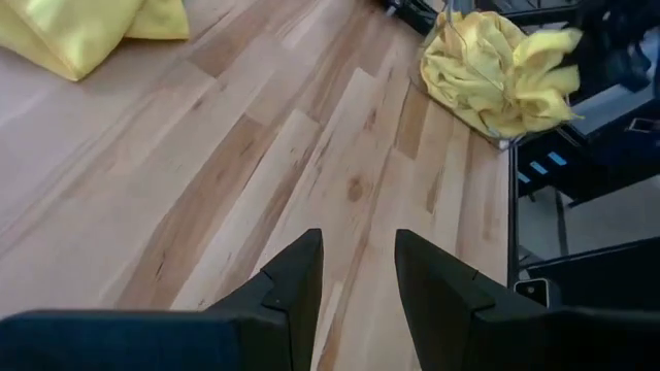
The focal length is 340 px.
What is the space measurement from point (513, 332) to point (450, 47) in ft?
1.72

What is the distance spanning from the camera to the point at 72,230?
0.814ft

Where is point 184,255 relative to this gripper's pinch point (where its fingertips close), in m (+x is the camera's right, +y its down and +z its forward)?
(-0.134, 0.036, 0.168)

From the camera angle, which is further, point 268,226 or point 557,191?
point 557,191

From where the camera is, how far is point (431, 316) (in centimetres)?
7.9

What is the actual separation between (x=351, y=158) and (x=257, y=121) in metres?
0.12

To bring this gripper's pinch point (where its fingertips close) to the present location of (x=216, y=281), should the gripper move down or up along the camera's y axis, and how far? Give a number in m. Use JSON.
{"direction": "down", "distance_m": 0.060}

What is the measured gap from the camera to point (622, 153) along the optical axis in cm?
69.8

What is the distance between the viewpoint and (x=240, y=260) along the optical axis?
29.8 centimetres

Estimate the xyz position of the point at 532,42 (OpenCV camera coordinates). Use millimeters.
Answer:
(284, -207, 469)

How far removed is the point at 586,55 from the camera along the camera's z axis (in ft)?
1.45

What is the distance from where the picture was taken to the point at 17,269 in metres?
0.22

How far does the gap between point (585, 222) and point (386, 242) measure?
2759 mm

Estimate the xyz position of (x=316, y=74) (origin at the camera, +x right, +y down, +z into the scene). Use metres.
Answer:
(-0.022, -0.153, 0.448)

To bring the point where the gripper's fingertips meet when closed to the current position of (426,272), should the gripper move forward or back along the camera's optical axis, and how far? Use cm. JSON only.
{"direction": "back", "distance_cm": 2.9}

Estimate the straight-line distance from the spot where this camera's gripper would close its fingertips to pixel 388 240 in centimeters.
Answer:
28.5

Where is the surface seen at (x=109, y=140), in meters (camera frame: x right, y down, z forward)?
(-0.193, -0.042, 0.287)

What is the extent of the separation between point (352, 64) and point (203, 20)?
8.21 inches

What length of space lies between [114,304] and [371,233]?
0.25 meters

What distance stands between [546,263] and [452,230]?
1630mm

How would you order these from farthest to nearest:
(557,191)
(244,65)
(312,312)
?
(557,191) > (244,65) > (312,312)

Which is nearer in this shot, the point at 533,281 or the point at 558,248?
the point at 533,281

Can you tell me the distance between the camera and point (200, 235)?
0.29 metres

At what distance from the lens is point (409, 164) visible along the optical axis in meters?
0.46

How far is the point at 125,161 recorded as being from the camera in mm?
286

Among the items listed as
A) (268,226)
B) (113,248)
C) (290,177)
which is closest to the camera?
(113,248)

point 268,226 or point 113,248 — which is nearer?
point 113,248
